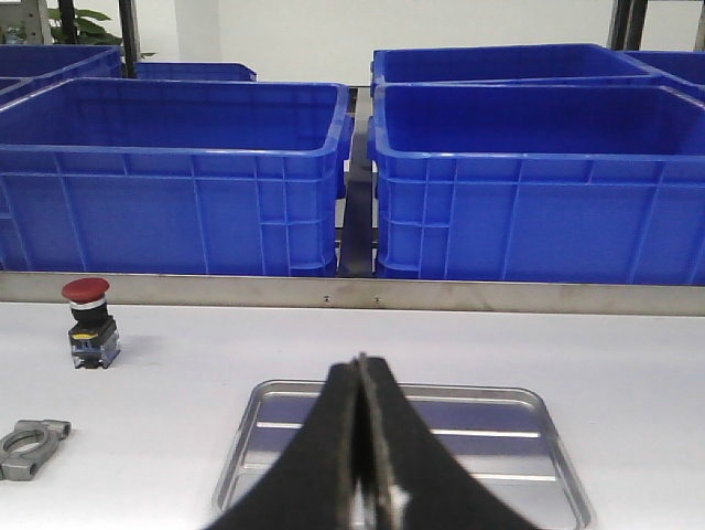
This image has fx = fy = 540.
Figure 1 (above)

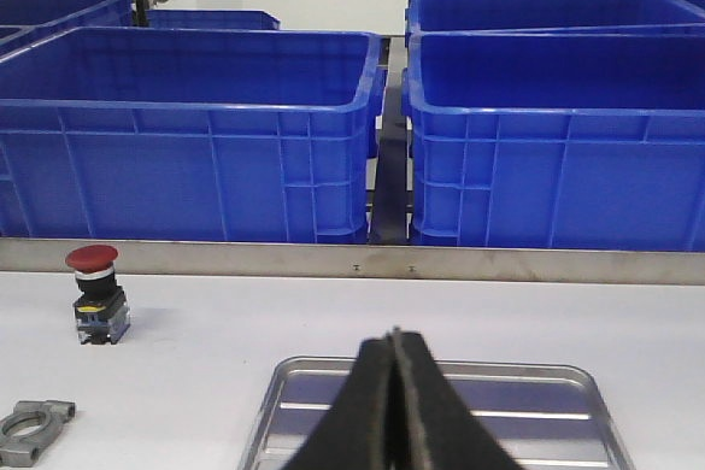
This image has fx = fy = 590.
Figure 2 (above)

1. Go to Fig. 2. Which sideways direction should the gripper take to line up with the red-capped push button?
left
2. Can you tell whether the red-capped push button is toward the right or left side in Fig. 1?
left
